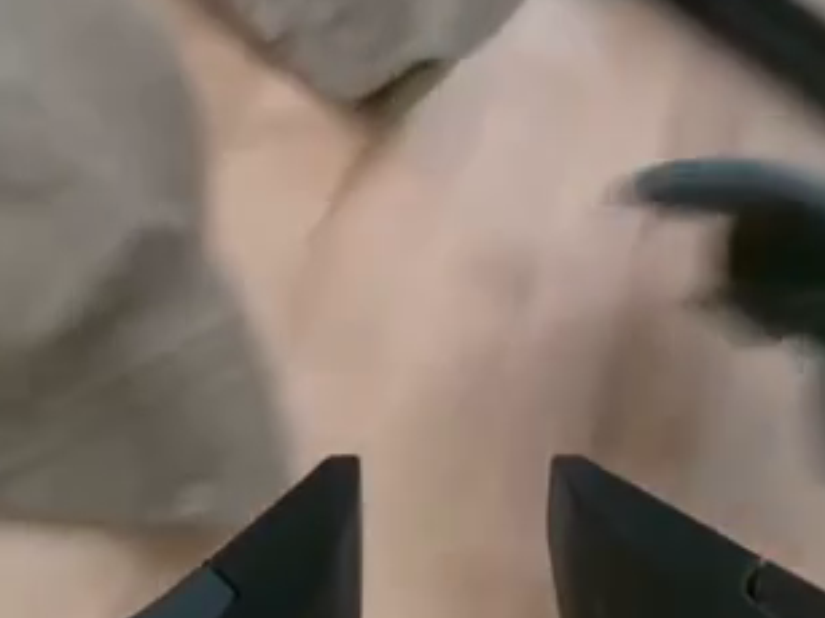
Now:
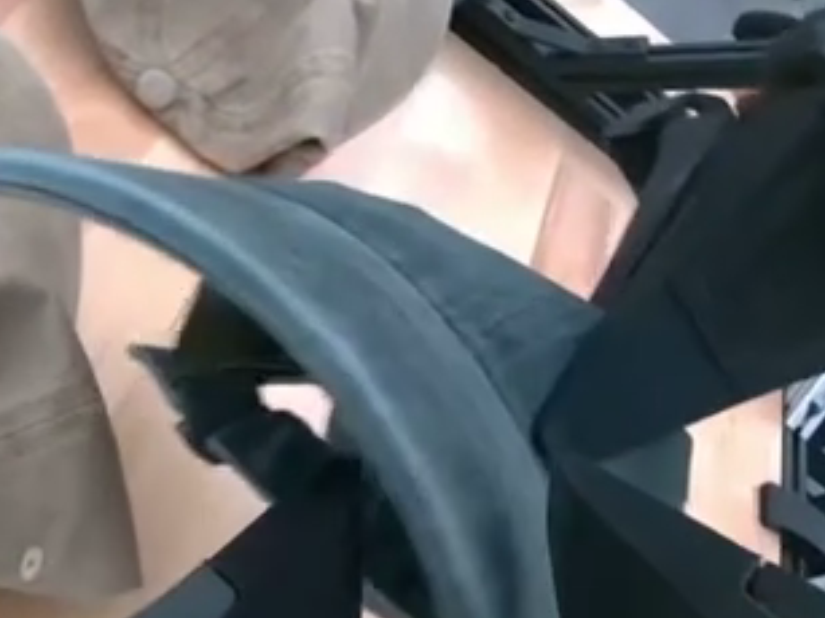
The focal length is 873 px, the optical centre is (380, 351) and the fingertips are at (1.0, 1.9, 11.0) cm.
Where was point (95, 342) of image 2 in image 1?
[235, 274]
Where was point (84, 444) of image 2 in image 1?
[237, 381]
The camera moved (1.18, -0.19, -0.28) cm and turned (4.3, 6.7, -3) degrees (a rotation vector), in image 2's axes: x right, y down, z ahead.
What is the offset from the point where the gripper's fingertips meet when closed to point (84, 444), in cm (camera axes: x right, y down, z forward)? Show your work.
Same point in image 1: (237, 381)
Lens distortion: small
Corrected for the turn = (237, 381) rotated by (-4.3, -6.7, 3) degrees = (125, 438)
Disparity in x = 125 - 84 = 41 px
Pixels from centre = 125 - 380 = -255 px
Depth = (focal length × move right - pixels from centre × move ahead) / disparity = (873 × 1.18 - (-255) × (-0.28)) / 41 = (1030.14 - 71.4) / 41 = 958.74 / 41 = 23.4 cm
Right of the camera = (x - centre x) × depth / focal length = (84 - 380) × 23.4 / 873 = -7.9 cm
Down from the camera = (y - centre y) × depth / focal length = (444 - 351) × 23.4 / 873 = 2.5 cm
From the fingertips = (right, down, depth) - fingertips = (-7.9, 2.5, 23.4) - (1.0, 1.9, 11.0) = (-8.9, 0.6, 12.4) cm
Between the fingers? no
